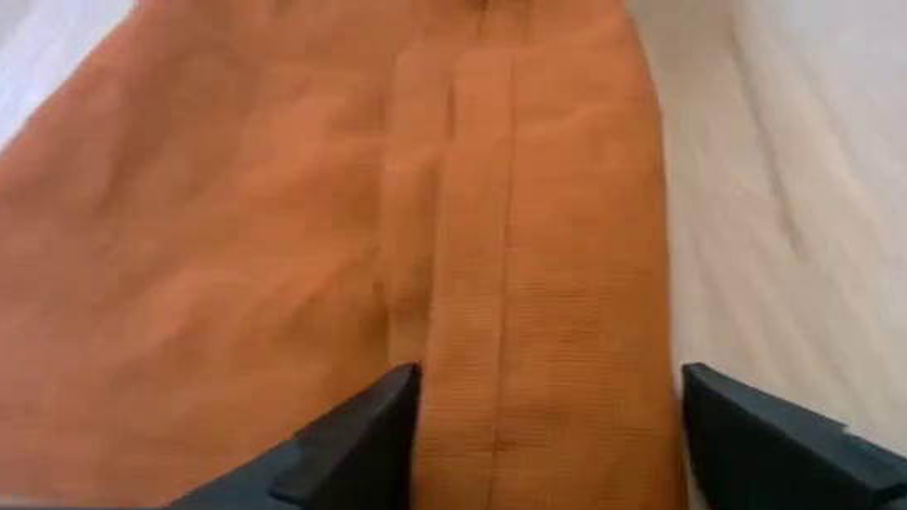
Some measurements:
* **lateral move to align with the cloth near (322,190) (centimetres; count right as positive):** -5.6
* **gripper line to the cloth, vertical (wrist cam) (centimetres; positive means down):** -3.5
* **the cloth forward offset from the jaw tips along the gripper's axis (centimetres):** 4.8
